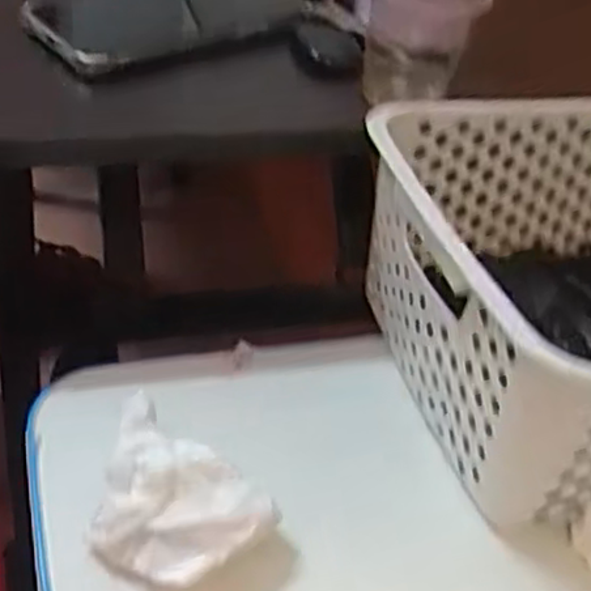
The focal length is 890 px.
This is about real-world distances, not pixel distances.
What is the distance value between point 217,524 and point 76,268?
4.099 feet

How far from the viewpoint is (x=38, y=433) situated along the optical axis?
411mm

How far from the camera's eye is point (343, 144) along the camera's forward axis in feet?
1.520

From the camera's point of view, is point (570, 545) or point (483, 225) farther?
point (483, 225)

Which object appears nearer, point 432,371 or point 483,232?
point 432,371

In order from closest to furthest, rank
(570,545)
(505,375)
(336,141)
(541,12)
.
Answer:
1. (505,375)
2. (570,545)
3. (336,141)
4. (541,12)

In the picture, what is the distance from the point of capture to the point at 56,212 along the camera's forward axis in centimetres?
153.2

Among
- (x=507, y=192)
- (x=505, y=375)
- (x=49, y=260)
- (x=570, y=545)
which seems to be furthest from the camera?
(x=49, y=260)

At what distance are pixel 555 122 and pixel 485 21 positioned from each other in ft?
1.014

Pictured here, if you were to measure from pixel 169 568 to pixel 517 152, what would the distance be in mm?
305

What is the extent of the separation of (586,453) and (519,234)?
0.651 ft

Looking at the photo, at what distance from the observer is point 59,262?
1530mm

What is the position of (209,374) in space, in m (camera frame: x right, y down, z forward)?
(-0.045, 0.041, 0.460)

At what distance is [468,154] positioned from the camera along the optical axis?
1.643ft

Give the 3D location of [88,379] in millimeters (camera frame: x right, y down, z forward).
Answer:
(-104, 42, 443)

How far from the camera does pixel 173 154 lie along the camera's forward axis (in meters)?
0.448

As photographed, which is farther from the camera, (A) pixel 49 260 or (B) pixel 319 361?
(A) pixel 49 260

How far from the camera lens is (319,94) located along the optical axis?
525mm

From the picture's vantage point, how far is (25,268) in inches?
59.96

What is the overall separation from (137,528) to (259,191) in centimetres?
127.7

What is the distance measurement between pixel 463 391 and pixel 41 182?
1.284 meters

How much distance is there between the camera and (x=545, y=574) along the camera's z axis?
39.3cm

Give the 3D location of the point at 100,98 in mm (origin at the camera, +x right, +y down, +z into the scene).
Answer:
(-109, -110, 488)
